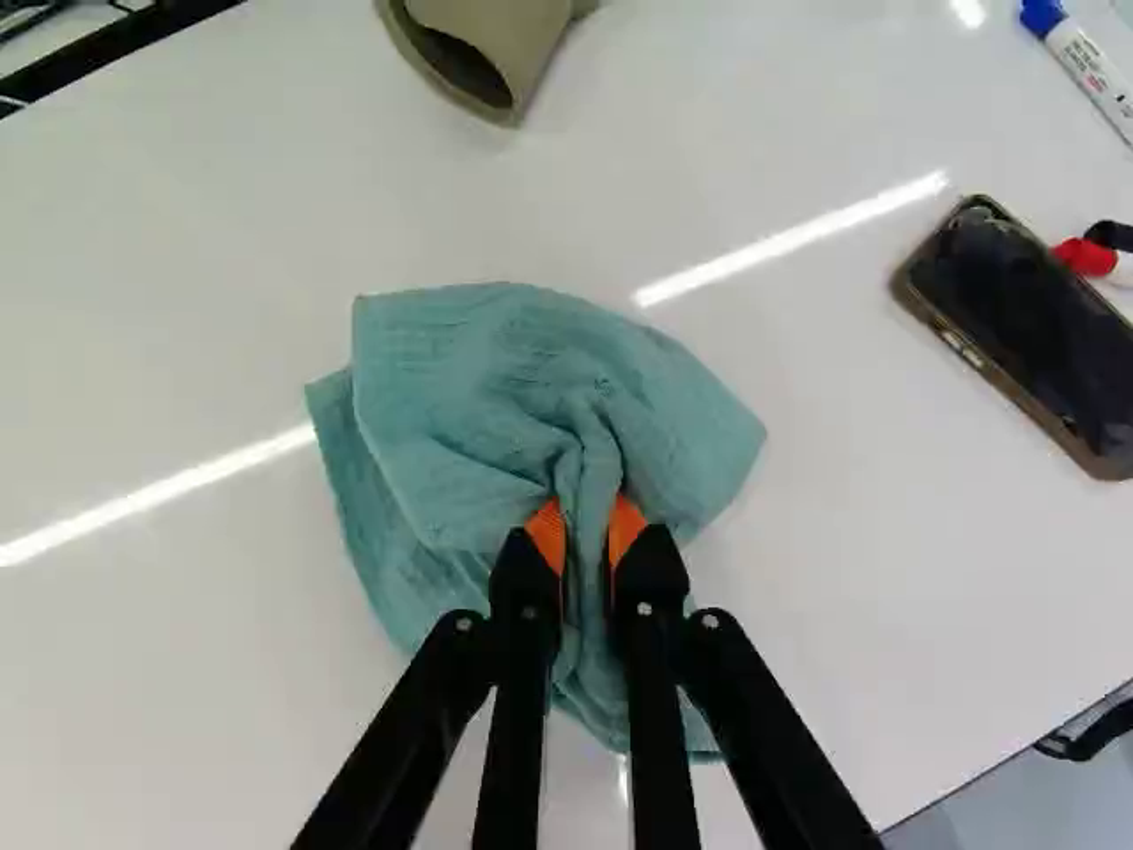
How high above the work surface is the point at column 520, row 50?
around 0.029 metres
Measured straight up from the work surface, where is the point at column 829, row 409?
around 0.000 metres
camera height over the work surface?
around 0.220 metres
